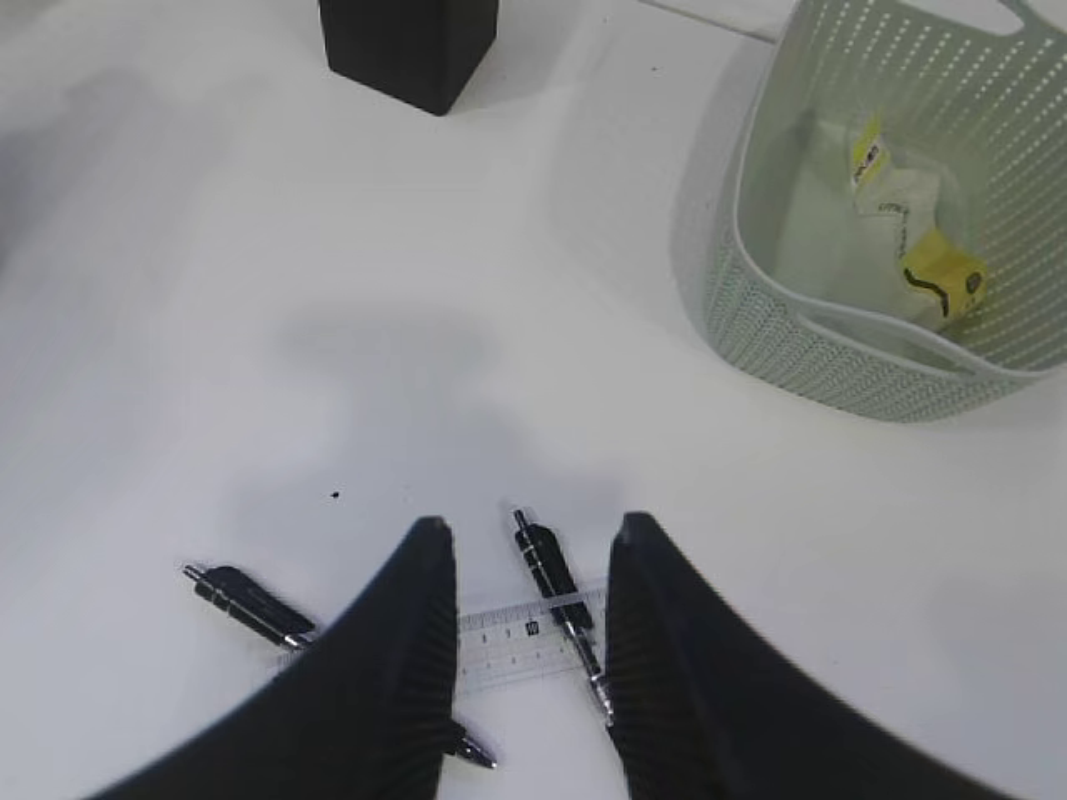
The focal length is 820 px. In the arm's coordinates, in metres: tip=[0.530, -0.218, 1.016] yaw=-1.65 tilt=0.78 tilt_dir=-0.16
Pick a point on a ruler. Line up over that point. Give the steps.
Ruler: pixel (512, 642)
Going straight down, the gripper lands at: (478, 620)
Offset right in the picture ≈ 0.014 m
Offset up in the picture ≈ -0.009 m
Picture right, in the arm's axes = (cos(yaw), sin(yaw)) = (cos(-1.65), sin(-1.65)) = (-0.079, -0.997)
Picture up, in the arm's axes = (-sin(yaw), cos(yaw)) = (0.997, -0.079)
Move = offset right × picture right + offset up × picture up = 0.014 × (-0.079, -0.997) + (-0.009) × (0.997, -0.079) = (-0.010, -0.013) m
Goal = tip + move = (0.530, -0.218) + (-0.010, -0.013) = (0.520, -0.231) m
Distance to move = √((-0.010)² + (-0.013)²) = 0.016 m
Lined up before the move (within 0.02 m)? 0.016 < 0.02, so yes
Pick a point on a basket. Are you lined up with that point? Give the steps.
Basket: pixel (972, 100)
Going straight down, the gripper lands at: (478, 620)
Offset right in the picture ≈ 0.265 m
Offset up in the picture ≈ 0.266 m
Picture right, in the arm's axes = (cos(yaw), sin(yaw)) = (cos(-1.65), sin(-1.65)) = (-0.079, -0.997)
Picture up, in the arm's axes = (-sin(yaw), cos(yaw)) = (0.997, -0.079)
Move = offset right × picture right + offset up × picture up = 0.265 × (-0.079, -0.997) + 0.266 × (0.997, -0.079) = (0.244, -0.285) m
Goal = tip + move = (0.530, -0.218) + (0.244, -0.285) = (0.774, -0.503) m
Distance to move = √(0.244² + (-0.285)²) = 0.375 m
Lined up (within 0.02 m)? 0.375 ≥ 0.02, so no
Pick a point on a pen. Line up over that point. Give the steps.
Pen: pixel (224, 587)
Going straight down, the gripper lands at: (478, 620)
Offset right in the picture ≈ -0.101 m
Offset up in the picture ≈ 0.014 m
Picture right, in the arm's axes = (cos(yaw), sin(yaw)) = (cos(-1.65), sin(-1.65)) = (-0.079, -0.997)
Picture up, in the arm's axes = (-sin(yaw), cos(yaw)) = (0.997, -0.079)
Move = offset right × picture right + offset up × picture up = -0.101 × (-0.079, -0.997) + 0.014 × (0.997, -0.079) = (0.022, 0.100) m
Goal = tip + move = (0.530, -0.218) + (0.022, 0.100) = (0.552, -0.118) m
Distance to move = √(0.022² + 0.100²) = 0.102 m
Lined up before the move (within 0.02 m)? 0.102 ≥ 0.02, so no
